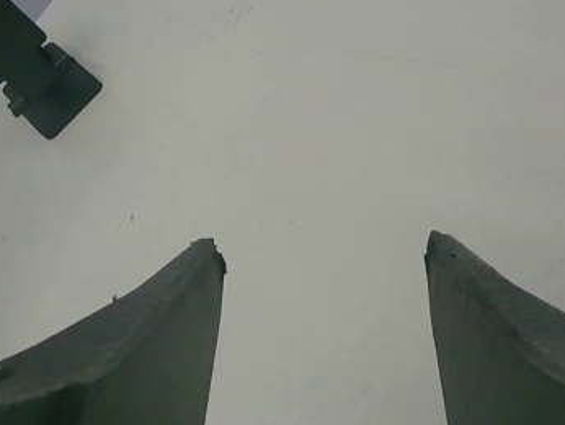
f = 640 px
[request] How far does point <40, 386> sit from point <355, 296>? Measure in cm. Return JSON.
[reply] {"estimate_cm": 30.9}
[request] Given point <88, 334> and point <428, 111>, return the one closer to the camera. Return JSON.
[reply] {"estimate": "point <88, 334>"}
[request] If you measured straight from point <428, 111> to point <88, 334> with a ruler, what would you get? Measure in cm. Return JSON.
[reply] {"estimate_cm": 34.9}
[request] Quick one: point <355, 296> nearer the lens than point <242, 118>? Return JSON.
[reply] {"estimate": true}
[request] Find the distance between point <169, 288> and the camera. Measure in cm. Return JSON.
[reply] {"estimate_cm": 11.3}
[request] From the camera, how far is point <155, 368>? Measure in cm. Return JSON.
[reply] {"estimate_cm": 9.6}
[request] Tell me the distance from the viewpoint to point <40, 386>. Measure in cm. Return JSON.
[reply] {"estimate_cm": 7.2}
